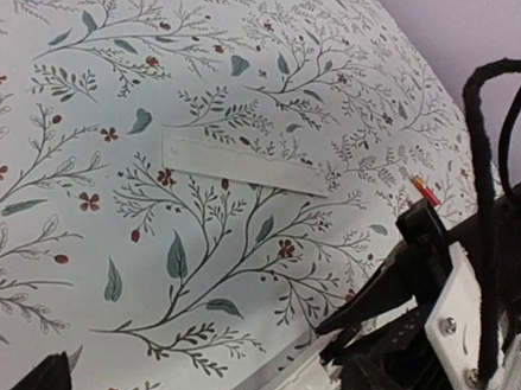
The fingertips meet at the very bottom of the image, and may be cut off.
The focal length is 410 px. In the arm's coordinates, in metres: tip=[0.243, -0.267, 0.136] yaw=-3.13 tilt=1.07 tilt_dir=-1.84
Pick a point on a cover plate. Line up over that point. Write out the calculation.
Cover plate: pixel (239, 162)
Going straight down, the gripper lands at: (100, 384)
Offset right in the picture ≈ 0.091 m
Offset up in the picture ≈ 0.167 m
Picture right, in the arm's axes = (cos(yaw), sin(yaw)) = (cos(-3.13), sin(-3.13)) = (-1.000, -0.012)
Picture up, in the arm's axes = (-sin(yaw), cos(yaw)) = (0.012, -1.000)
Move = offset right · picture right + offset up · picture up = 0.091 · (-1.000, -0.012) + 0.167 · (0.012, -1.000) = (-0.089, -0.168) m
Goal = tip + move = (0.243, -0.267) + (-0.089, -0.168) = (0.154, -0.435) m
Length of the move = √((-0.089)² + (-0.168)²) = 0.190 m
Already lined up (within 0.02 m)? 0.190 ≥ 0.02, so no
